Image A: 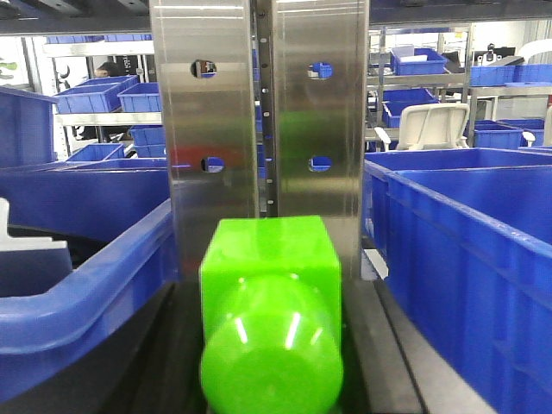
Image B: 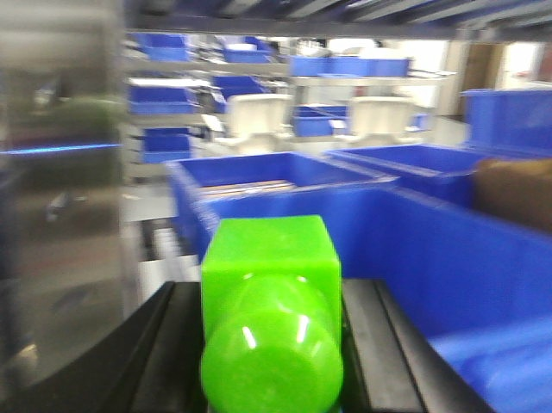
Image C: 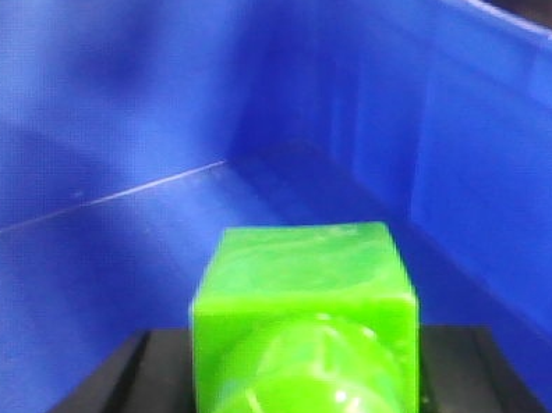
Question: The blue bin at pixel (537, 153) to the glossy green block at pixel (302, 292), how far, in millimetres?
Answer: I'd say 267 mm.

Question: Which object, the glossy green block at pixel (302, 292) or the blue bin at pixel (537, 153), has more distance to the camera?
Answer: The blue bin sits farther back.

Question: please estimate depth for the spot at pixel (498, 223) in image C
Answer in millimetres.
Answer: Looks like 372 mm.

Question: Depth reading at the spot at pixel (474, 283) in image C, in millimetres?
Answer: The spot at pixel (474, 283) in image C sits about 398 mm away.

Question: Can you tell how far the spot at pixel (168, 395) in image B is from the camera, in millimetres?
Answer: Approximately 78 mm.

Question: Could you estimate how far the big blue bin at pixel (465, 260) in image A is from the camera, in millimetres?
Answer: Somewhere near 319 mm.

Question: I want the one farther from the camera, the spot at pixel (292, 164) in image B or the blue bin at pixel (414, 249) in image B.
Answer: I think the spot at pixel (292, 164) in image B.

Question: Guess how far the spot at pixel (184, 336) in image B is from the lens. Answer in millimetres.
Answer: Looks like 93 mm.

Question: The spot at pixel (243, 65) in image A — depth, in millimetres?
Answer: Somewhere near 189 mm.

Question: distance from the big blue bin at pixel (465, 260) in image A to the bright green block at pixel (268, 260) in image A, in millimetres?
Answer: Somewhere around 275 mm.

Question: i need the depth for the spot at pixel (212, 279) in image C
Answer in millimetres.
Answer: Its depth is about 104 mm.

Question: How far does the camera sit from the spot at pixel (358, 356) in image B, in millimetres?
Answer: Close to 82 mm.

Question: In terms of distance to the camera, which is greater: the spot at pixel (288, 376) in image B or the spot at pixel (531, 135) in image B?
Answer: I think the spot at pixel (531, 135) in image B.

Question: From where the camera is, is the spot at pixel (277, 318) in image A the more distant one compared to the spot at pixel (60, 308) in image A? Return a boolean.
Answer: False

